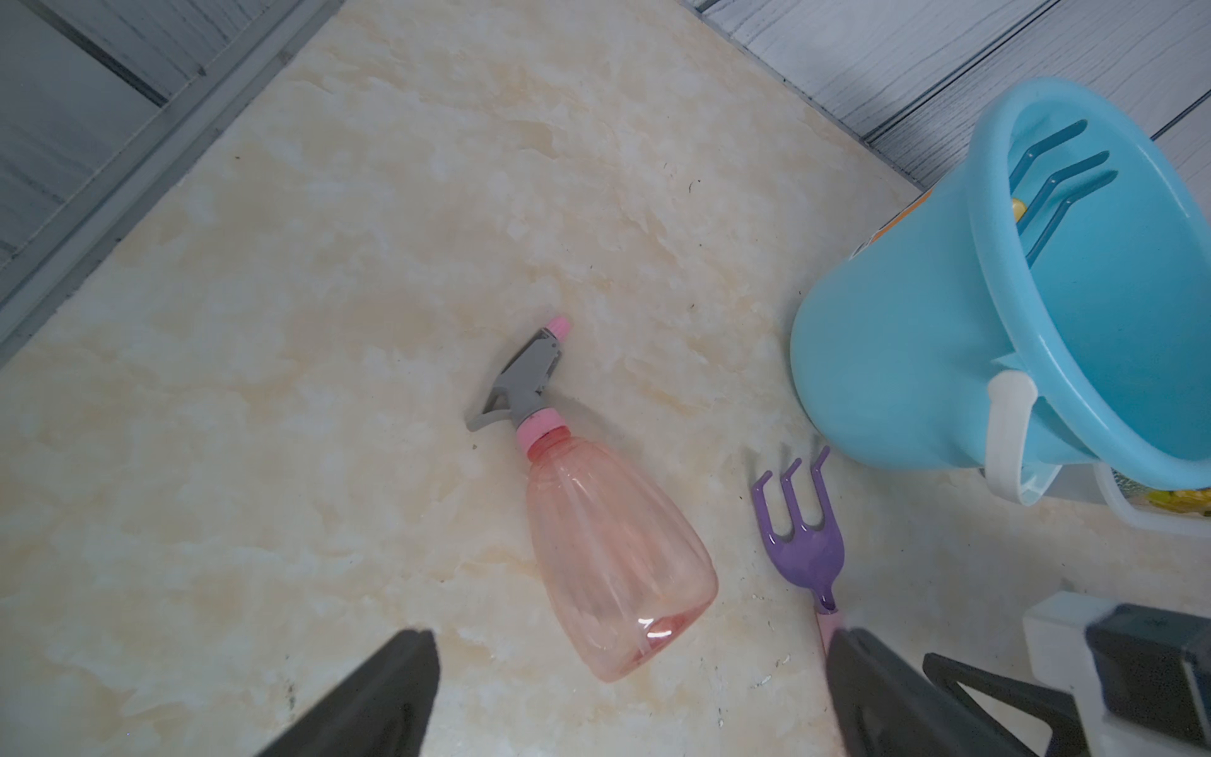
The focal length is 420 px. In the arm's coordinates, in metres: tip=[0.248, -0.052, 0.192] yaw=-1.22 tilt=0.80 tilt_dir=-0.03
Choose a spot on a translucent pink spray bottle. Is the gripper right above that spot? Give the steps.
Translucent pink spray bottle: at (624, 561)
Spot straight below the gripper: (515, 563)
Offset right in the image ≈ 0.043 m
Offset up in the image ≈ 0.006 m
Image right, in the arm's axes = (cos(yaw), sin(yaw)) = (cos(-1.22), sin(-1.22)) = (0.344, -0.939)
Image up, in the arm's axes = (-sin(yaw), cos(yaw)) = (0.939, 0.344)
Move = offset right * image right + offset up * image up = 0.043 * (0.344, -0.939) + 0.006 * (0.939, 0.344) = (0.020, -0.038) m
Goal = tip + move = (0.248, -0.052) + (0.020, -0.038) = (0.268, -0.090) m
Distance to move = sqrt(0.020^2 + (-0.038)^2) = 0.043 m
Lined up (within 0.02 m)? 0.043 >= 0.02, so no
